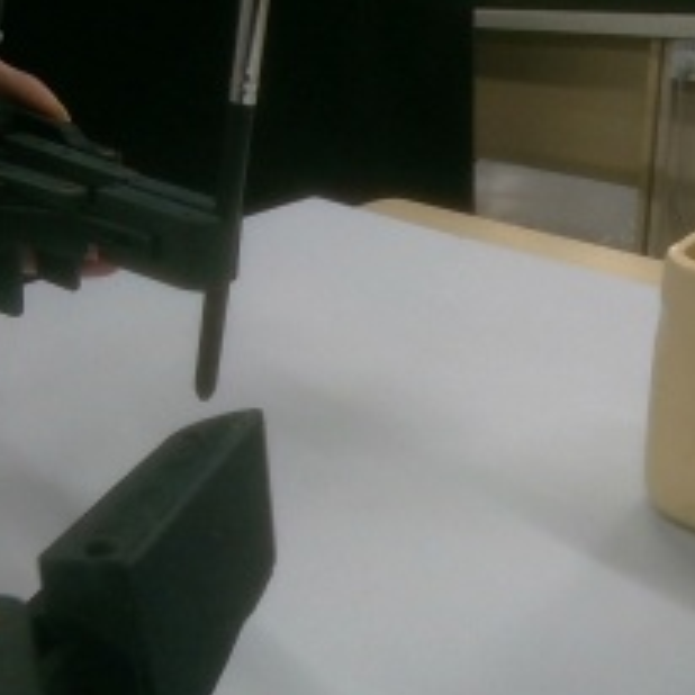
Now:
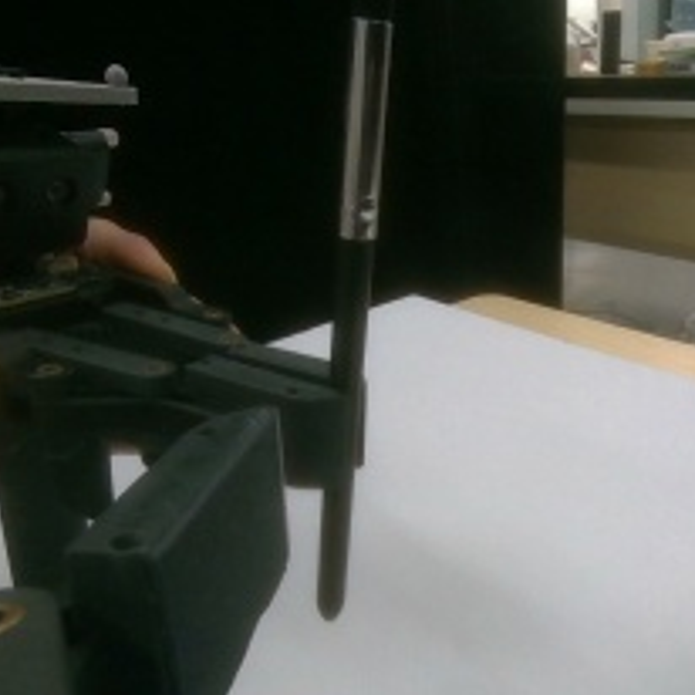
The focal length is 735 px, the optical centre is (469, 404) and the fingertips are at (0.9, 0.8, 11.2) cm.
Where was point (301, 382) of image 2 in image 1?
[192, 210]
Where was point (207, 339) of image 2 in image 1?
[106, 170]
